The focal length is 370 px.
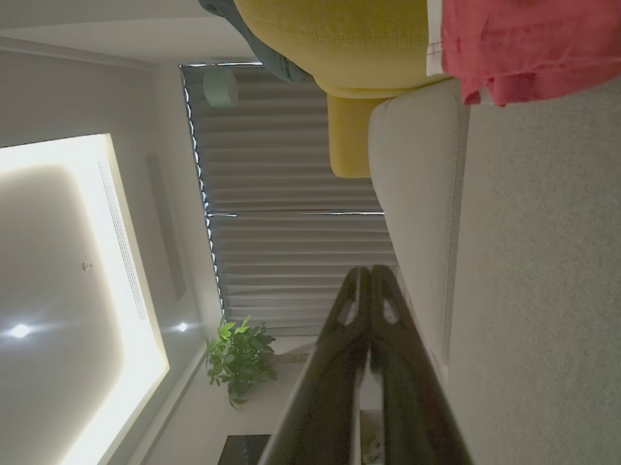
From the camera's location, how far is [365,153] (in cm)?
285.5

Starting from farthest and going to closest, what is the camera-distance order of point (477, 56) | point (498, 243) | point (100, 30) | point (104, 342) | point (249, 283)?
point (249, 283) > point (104, 342) > point (100, 30) > point (498, 243) > point (477, 56)

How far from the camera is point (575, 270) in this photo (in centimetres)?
17.2

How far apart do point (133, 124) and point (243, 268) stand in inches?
70.24

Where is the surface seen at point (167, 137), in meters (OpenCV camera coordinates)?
(-1.397, -0.939, 3.946)

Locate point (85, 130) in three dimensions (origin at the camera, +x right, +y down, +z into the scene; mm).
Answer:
(-1604, -729, 2920)

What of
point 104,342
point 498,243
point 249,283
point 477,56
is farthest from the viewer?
point 249,283

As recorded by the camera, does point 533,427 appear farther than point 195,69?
No

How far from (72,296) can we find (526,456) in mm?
3024

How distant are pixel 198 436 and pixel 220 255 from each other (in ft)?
6.01

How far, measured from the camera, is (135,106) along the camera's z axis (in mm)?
3544

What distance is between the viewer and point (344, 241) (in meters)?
4.13

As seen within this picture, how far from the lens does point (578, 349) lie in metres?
0.17

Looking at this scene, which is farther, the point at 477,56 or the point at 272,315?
the point at 272,315

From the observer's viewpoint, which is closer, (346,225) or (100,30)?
(100,30)

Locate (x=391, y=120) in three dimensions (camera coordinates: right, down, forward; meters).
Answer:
(0.285, -0.395, 1.288)

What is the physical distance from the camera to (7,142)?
2.30 meters

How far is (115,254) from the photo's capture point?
3.13 metres

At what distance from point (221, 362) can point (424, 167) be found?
3.60m

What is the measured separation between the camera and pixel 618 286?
0.14 meters

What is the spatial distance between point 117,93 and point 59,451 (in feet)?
8.68

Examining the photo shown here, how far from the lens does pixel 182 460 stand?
3.13m

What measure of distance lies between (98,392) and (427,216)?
10.060 feet
